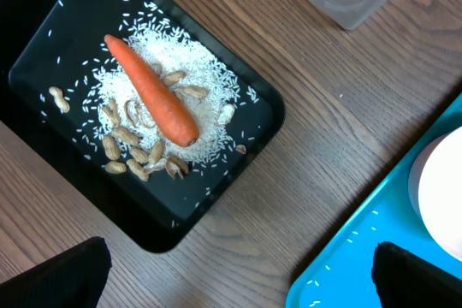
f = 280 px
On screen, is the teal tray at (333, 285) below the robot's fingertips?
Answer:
Yes.
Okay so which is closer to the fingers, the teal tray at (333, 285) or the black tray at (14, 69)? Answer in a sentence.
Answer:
That would be the teal tray.
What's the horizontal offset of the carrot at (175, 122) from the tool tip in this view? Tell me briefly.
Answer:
Maybe 0.057 m to the left.
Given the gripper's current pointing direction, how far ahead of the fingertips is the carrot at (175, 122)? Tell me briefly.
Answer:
0.158 m from the fingertips.
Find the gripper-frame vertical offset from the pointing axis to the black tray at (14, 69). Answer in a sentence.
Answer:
It's 0.024 m up.
